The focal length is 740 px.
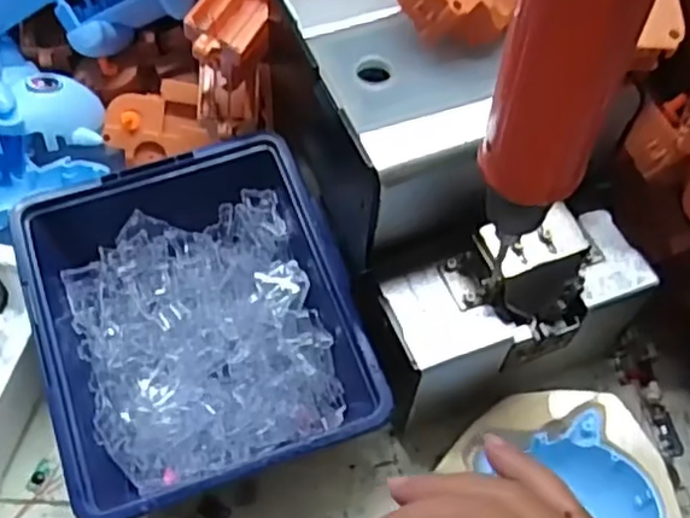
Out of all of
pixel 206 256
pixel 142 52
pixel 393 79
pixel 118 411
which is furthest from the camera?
pixel 142 52

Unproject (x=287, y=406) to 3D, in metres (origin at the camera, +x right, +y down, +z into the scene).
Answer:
(-0.027, 0.069, 0.348)

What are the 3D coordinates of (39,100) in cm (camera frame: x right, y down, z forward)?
(-18.0, -9.3, 42.8)

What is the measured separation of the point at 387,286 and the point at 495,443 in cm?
8.4

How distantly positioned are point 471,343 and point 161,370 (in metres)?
0.156

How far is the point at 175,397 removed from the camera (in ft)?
1.199

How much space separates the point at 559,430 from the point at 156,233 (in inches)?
8.76

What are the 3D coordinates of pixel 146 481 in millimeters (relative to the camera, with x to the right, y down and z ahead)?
(-94, 105, 346)

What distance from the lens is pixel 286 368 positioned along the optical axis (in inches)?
13.95

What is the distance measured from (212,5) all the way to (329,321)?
16.6 centimetres

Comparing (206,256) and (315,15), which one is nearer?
(315,15)

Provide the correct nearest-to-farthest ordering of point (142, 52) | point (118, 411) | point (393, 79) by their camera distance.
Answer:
point (393, 79) → point (118, 411) → point (142, 52)

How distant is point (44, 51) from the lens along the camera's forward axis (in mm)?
480

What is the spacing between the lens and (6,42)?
0.474 m

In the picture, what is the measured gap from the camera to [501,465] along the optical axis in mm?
284

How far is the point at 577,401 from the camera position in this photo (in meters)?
0.342

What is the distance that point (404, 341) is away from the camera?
0.322 metres

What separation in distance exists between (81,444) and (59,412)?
0.017 meters

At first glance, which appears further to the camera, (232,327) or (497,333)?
(232,327)

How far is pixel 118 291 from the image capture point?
1.242 feet

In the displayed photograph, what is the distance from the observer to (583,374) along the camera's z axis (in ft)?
1.332

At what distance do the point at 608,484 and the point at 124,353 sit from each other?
0.235 m

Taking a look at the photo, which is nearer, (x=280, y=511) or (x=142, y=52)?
(x=280, y=511)
